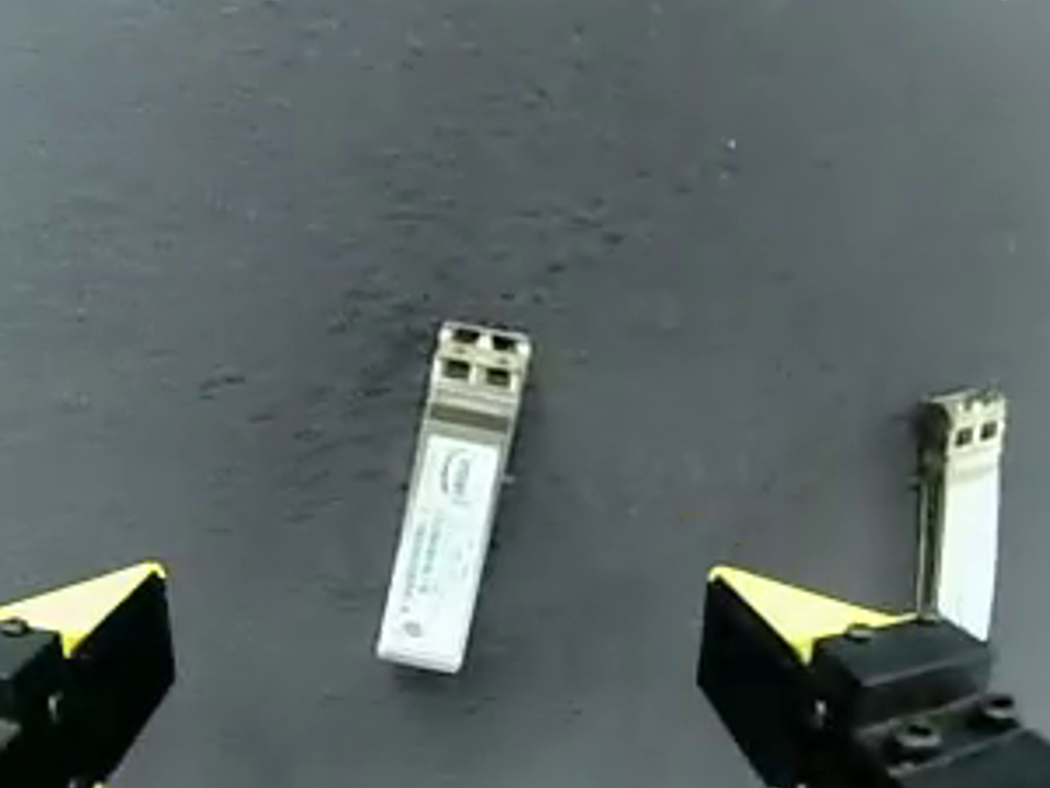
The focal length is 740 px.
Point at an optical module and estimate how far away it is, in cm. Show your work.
Pixel: (460, 499)
Endpoints: (408, 489), (494, 507)
Span in the image = √((494 - 408)² + (507 - 489)²) = 88 px
True span ≈ 1.4 cm
Distance from the camera = focal length · true span / span in the image = 740 · 1.4 / 88 = 11.8 cm
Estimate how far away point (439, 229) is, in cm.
11.8
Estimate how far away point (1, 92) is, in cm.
12.7
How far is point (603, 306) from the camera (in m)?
0.116
